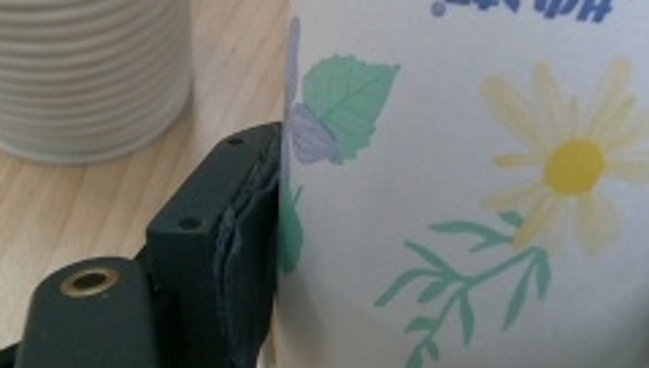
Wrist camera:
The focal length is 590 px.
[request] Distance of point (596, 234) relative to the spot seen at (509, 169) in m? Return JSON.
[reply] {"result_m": 0.014}
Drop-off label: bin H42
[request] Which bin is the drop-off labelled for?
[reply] It's labelled for bin H42.
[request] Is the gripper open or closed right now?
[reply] The visible jaw is against the printed white object, but the other jaw is out of view, so I can't tell if it's fully closed on it.
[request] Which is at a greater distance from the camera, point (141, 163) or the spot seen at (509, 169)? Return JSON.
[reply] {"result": "point (141, 163)"}
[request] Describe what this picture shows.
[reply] A dark gripper jaw rests against a white object printed with a yellow flower and green leaves, with a ribbed off-white container behind it on a light wood-grain surface.
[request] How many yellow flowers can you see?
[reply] Just one.
